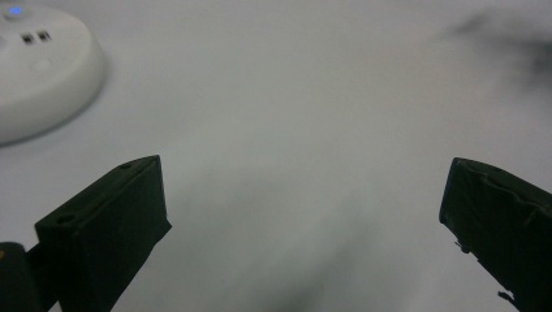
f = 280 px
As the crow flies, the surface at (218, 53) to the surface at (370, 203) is 0.172 metres.
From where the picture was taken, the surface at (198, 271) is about 0.133 metres away.
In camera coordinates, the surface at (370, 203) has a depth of 0.168 metres.
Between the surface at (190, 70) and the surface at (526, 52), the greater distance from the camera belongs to the surface at (526, 52).
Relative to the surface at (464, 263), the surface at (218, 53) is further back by 0.087 metres.
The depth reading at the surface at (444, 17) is 0.346 metres.
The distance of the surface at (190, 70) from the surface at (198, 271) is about 0.154 metres.
